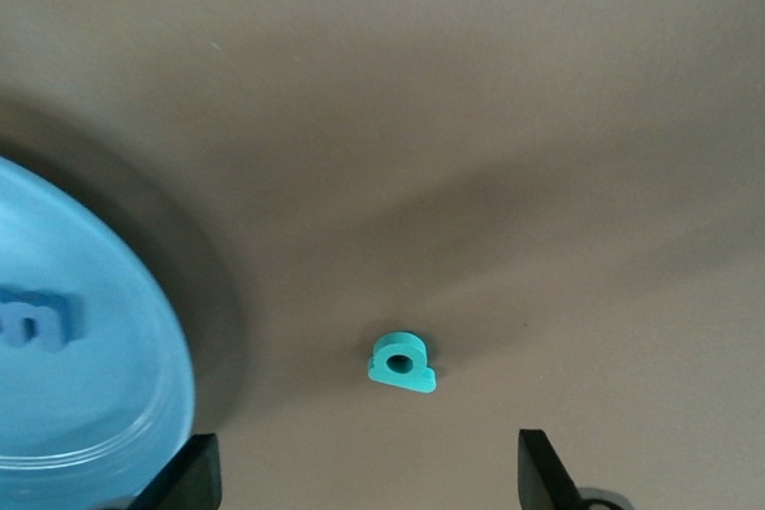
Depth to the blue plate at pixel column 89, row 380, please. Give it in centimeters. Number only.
22.3
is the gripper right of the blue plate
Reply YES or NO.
YES
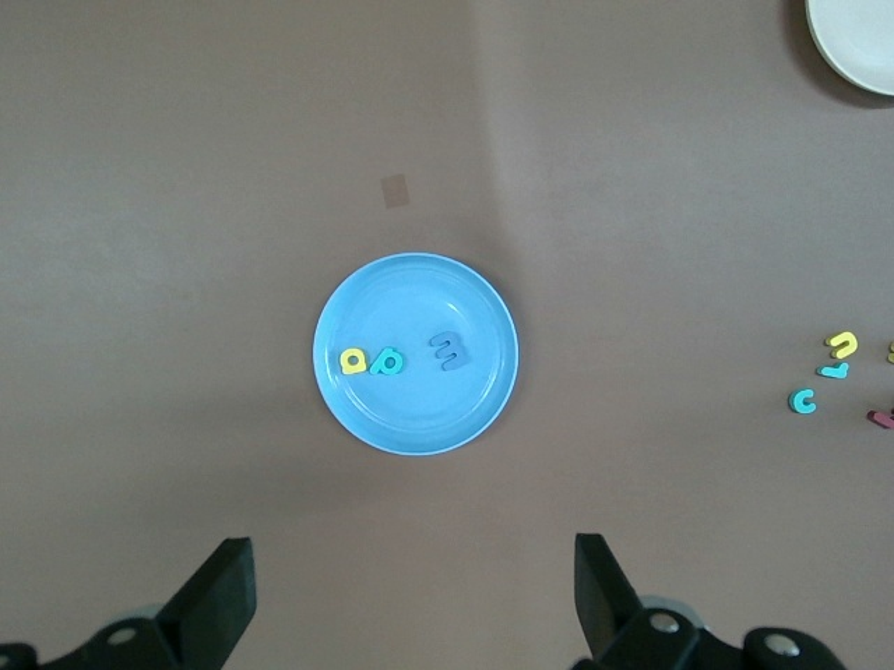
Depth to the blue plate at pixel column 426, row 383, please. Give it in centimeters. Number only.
54.6
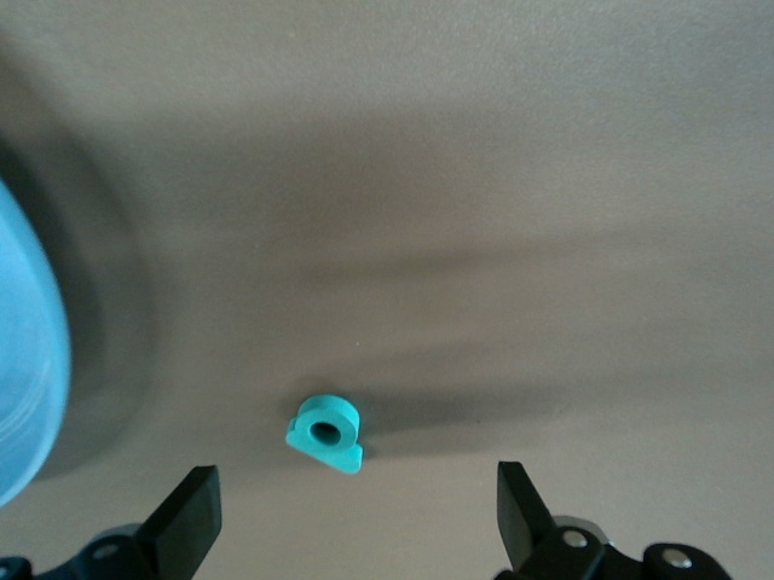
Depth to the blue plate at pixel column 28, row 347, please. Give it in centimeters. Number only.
15.9
